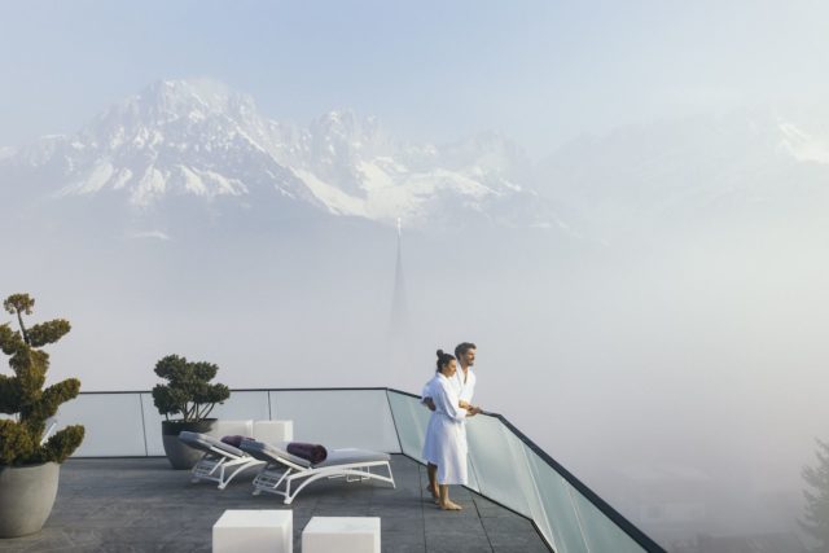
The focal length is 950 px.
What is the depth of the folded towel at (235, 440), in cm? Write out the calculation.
Edges: (220, 439), (247, 437)
True span ≈ 28.6 cm
Span in the image = √((247 − 220)² + (439 − 437)²) = 27 px
Distance from the camera = focal length × true span / span in the image = 950 × 28.6 / 27 = 1006.3 cm
